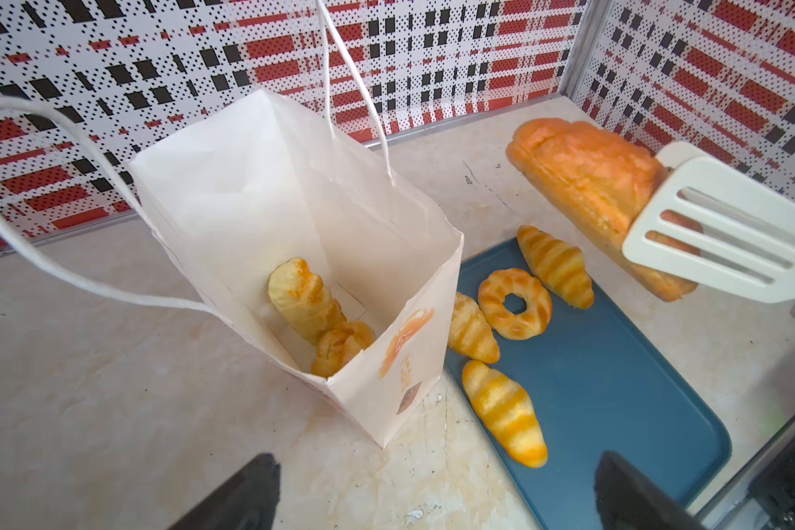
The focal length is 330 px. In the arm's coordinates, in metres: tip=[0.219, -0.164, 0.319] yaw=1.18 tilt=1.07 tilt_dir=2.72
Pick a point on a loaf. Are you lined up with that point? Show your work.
Loaf: at (588, 185)
Spot straight below the gripper: (421, 514)
Gap right in the image ≈ 0.075 m
Gap up in the image ≈ 0.113 m
Image right, in the arm's axes = (cos(yaw), sin(yaw)) = (cos(1.18), sin(1.18)) = (0.381, 0.925)
Image up, in the arm's axes = (-sin(yaw), cos(yaw)) = (-0.925, 0.381)
Move = gap right × image right + gap up × image up = 0.075 × (0.381, 0.925) + 0.113 × (-0.925, 0.381) = (-0.076, 0.112) m
New position = tip + move = (0.219, -0.164) + (-0.076, 0.112) = (0.143, -0.052) m
Distance to move = √((-0.076)² + 0.112²) = 0.135 m
Lined up (within 0.02 m)? 0.135 ≥ 0.02, so no
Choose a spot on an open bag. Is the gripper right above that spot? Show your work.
Open bag: at (246, 166)
Spot straight below the gripper: (421, 514)
Gap right in the image ≈ -0.153 m
Gap up in the image ≈ 0.226 m
Image right, in the arm's axes = (cos(yaw), sin(yaw)) = (cos(1.18), sin(1.18)) = (0.381, 0.925)
Image up, in the arm's axes = (-sin(yaw), cos(yaw)) = (-0.925, 0.381)
Move = gap right × image right + gap up × image up = -0.153 × (0.381, 0.925) + 0.226 × (-0.925, 0.381) = (-0.267, -0.055) m
New position = tip + move = (0.219, -0.164) + (-0.267, -0.055) = (-0.048, -0.219) m
Distance to move = √((-0.267)² + (-0.055)²) = 0.273 m
Lined up (within 0.02 m)? 0.273 ≥ 0.02, so no
